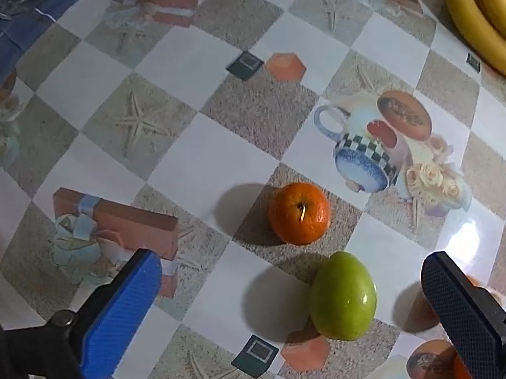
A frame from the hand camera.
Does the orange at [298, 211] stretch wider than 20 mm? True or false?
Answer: true
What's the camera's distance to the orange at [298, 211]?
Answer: approx. 172 mm
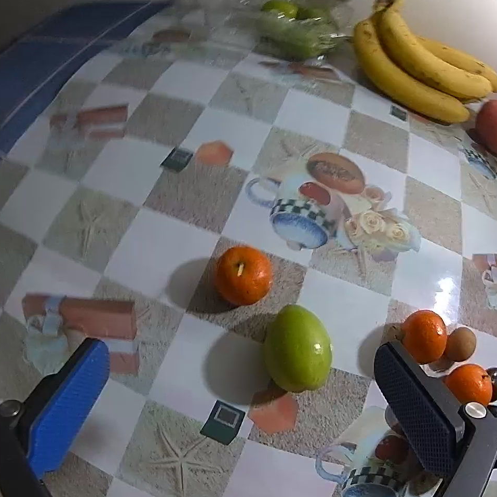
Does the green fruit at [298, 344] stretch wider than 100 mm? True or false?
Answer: false
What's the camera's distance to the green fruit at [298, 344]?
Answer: approx. 165 mm
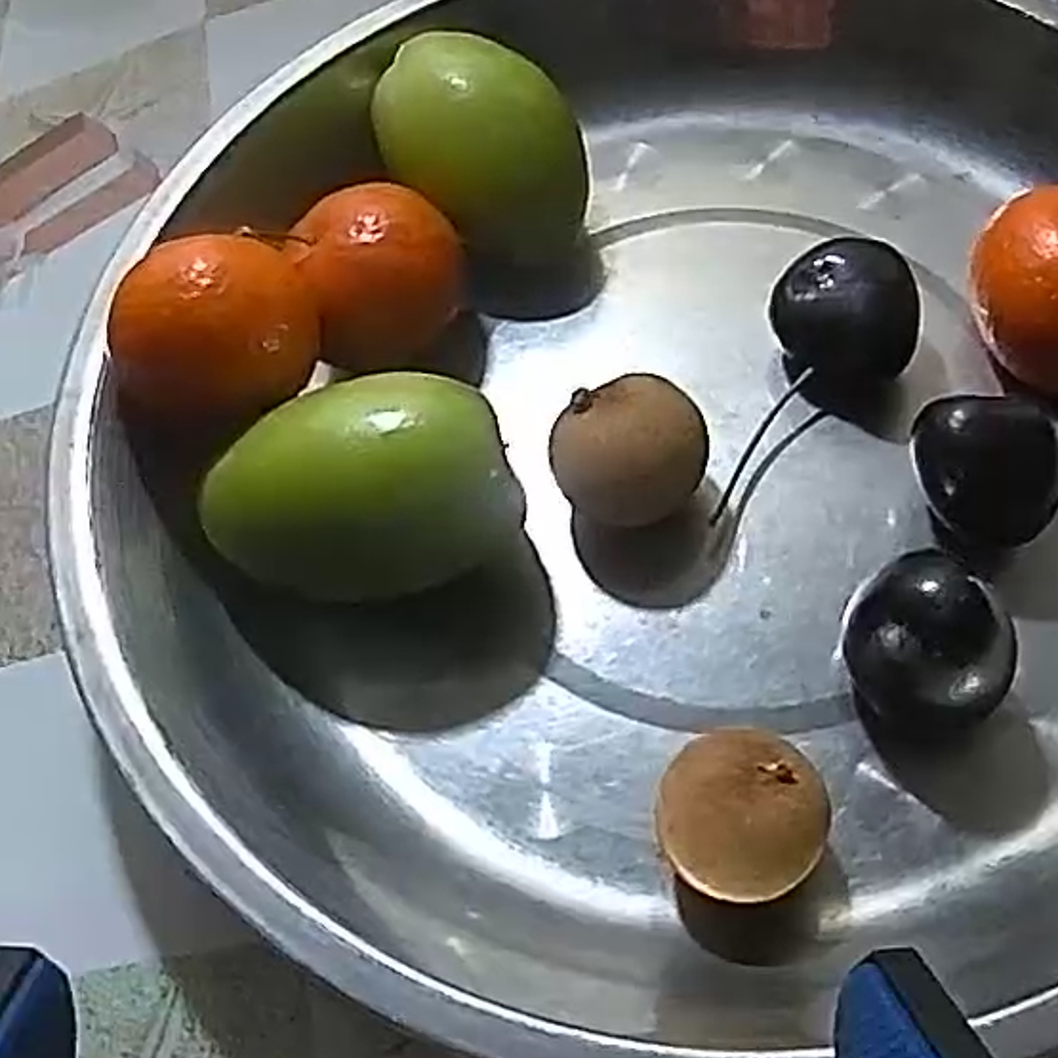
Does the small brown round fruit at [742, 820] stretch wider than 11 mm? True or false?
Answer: true
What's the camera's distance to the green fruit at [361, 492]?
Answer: approx. 179 mm
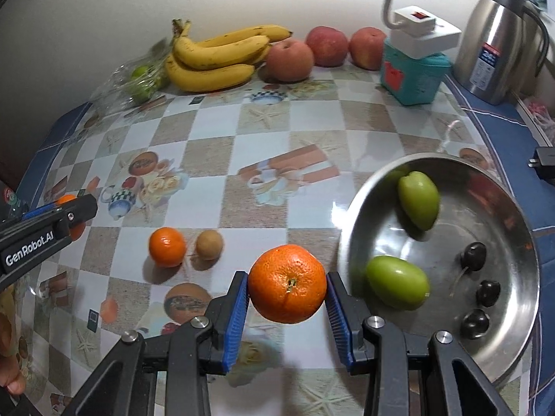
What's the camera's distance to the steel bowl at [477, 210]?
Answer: approx. 199 mm
